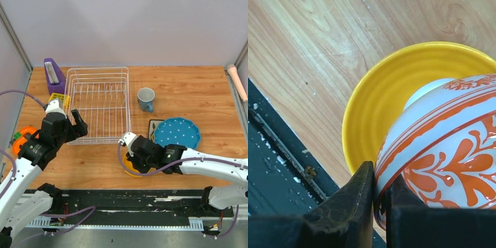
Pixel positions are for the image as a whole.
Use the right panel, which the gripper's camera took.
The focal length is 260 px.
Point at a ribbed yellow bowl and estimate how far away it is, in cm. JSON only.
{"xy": [397, 97], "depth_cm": 18.9}
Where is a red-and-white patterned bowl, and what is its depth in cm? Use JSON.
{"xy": [482, 146], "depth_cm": 16.6}
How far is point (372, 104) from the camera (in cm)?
18.3
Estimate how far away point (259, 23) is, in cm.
21.4
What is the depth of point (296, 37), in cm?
21.4
